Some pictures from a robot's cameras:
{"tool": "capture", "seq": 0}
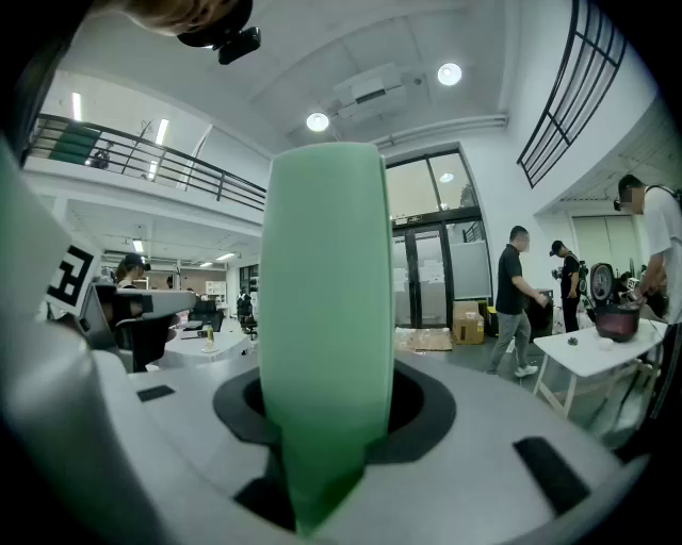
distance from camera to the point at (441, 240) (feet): 9.9
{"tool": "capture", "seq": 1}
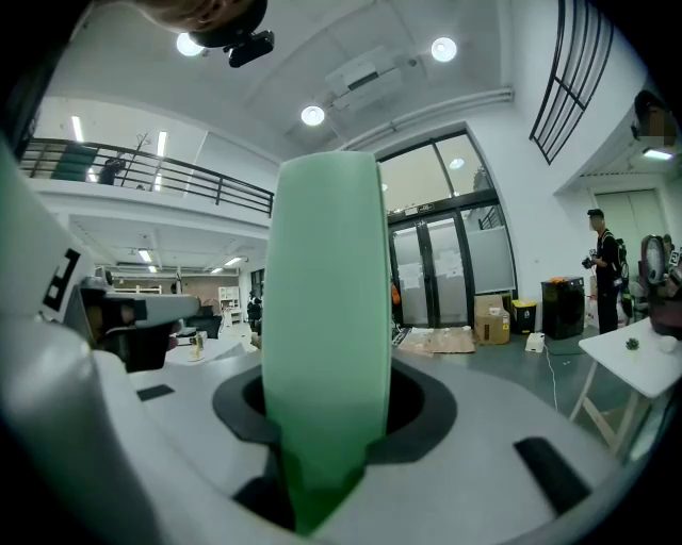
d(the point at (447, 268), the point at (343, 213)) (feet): 10.8
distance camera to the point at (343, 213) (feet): 0.3
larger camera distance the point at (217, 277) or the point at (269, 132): point at (217, 277)
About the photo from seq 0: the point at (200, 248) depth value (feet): 11.4
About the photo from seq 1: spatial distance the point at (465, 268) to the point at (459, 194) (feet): 4.8
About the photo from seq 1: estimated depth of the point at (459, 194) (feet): 8.4
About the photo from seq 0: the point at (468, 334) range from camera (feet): 6.8
